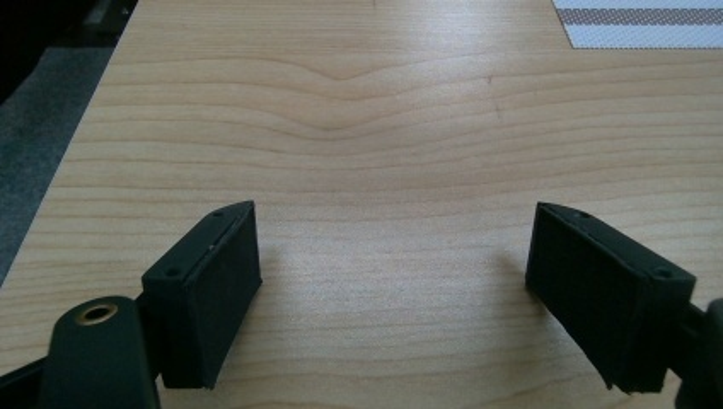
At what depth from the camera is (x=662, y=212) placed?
0.113m

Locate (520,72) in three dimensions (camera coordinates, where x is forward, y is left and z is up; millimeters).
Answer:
(143, -62, 51)

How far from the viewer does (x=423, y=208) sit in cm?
11.4

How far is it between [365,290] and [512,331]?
0.131 feet

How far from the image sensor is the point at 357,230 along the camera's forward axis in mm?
110

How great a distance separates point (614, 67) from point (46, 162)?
120.3cm

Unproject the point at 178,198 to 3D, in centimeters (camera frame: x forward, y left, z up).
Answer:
(11.6, 5.7, 0.2)

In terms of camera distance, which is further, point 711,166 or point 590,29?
point 590,29

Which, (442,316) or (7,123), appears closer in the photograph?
(442,316)

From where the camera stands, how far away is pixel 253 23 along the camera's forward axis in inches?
6.18

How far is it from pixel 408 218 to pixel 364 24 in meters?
0.093

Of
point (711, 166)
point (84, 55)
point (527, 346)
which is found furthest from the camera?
point (84, 55)

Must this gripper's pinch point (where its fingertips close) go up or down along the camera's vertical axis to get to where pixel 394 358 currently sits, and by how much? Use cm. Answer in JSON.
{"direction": "down", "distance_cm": 3.2}

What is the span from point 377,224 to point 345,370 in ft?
0.136

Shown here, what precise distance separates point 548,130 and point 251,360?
0.119 m

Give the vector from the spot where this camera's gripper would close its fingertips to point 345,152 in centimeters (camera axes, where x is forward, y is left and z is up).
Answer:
(1.1, 1.5, 2.5)

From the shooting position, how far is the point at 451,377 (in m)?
0.091

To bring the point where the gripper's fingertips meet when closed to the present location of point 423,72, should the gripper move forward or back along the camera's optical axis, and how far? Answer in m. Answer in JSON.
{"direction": "forward", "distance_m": 0.029}

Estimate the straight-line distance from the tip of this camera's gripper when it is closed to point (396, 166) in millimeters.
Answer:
22

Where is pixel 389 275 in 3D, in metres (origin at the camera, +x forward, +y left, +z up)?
(0.104, -0.008, -0.020)

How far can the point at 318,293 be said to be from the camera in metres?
0.101

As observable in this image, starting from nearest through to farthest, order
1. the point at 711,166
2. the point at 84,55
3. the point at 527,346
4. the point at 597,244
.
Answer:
the point at 597,244 → the point at 527,346 → the point at 711,166 → the point at 84,55

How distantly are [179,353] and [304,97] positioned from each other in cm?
9.7

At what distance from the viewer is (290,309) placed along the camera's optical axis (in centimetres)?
9.9

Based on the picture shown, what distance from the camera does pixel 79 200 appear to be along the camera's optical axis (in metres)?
0.115

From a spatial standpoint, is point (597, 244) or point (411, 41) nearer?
point (597, 244)

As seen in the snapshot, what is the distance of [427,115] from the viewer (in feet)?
0.433
